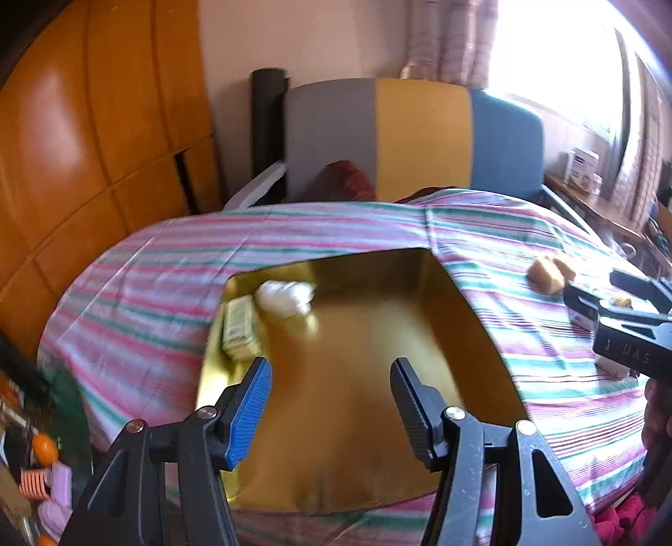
- depth of the striped tablecloth located at 147,294
I need it in cm. Return JSON.
- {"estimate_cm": 39.3}
- What's the as-the-crow-flies distance from the gold tray located at 475,327 to the small green box located at 240,327 (cm)? Return JSON.
- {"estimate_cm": 25.3}
- Please estimate how far the striped tablecloth located at 147,294 lies from point 387,363. I need it in cm. Return JSON.
- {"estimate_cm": 42.7}
- For this image, determine the depth of the gold tray located at 475,327. I need it in cm. Return JSON.
- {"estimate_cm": 23.5}
